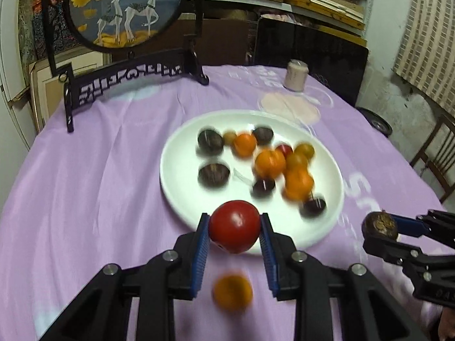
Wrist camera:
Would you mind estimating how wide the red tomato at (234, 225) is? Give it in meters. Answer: 0.029 m
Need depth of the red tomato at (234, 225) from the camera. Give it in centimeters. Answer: Approximately 10.4 cm.
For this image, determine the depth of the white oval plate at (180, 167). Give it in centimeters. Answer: Its depth is about 26.7 cm.
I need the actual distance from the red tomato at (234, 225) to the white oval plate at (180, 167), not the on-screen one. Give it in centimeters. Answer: About 18.1 cm apart.
